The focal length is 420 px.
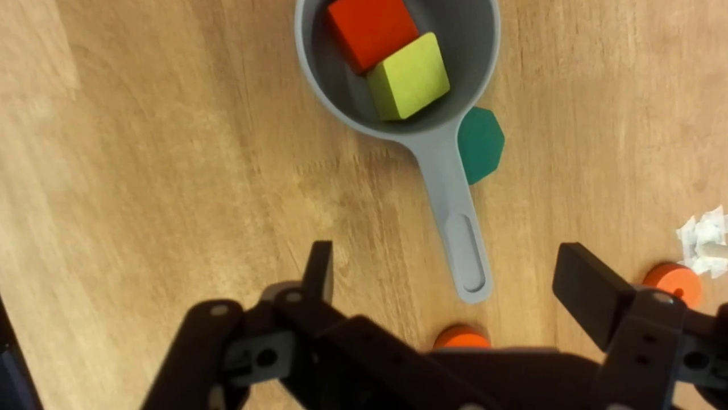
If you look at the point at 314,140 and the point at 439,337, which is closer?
the point at 314,140

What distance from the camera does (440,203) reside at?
0.186 meters

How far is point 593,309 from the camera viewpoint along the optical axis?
0.441 ft

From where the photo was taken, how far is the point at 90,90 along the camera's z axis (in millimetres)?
210

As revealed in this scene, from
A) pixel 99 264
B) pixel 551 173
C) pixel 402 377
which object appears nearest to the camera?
pixel 402 377

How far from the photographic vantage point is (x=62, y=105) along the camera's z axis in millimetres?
210

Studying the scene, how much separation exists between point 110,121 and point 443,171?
0.170m

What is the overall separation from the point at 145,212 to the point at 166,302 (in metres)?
0.052

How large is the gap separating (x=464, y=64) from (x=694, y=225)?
0.204 meters

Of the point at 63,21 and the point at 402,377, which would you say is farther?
the point at 63,21

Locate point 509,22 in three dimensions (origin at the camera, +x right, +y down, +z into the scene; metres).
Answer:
(0.081, -0.104, 0.235)

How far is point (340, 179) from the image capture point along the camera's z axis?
0.778 feet

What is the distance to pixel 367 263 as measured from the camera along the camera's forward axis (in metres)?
0.249

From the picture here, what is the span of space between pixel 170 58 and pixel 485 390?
0.212m

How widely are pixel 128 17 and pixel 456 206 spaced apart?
0.185 metres

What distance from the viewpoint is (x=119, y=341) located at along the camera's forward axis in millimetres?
236

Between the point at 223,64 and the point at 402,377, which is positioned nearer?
the point at 402,377

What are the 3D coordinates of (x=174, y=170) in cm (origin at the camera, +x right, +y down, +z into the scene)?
(-10.2, -2.0, 22.3)

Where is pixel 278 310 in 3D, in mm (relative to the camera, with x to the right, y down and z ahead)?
(-23, 27, 110)

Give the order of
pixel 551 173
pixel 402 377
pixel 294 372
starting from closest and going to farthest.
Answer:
pixel 402 377, pixel 294 372, pixel 551 173

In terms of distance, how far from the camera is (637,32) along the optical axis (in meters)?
0.247

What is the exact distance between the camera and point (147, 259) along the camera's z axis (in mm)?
230

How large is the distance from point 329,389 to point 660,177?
0.267 m
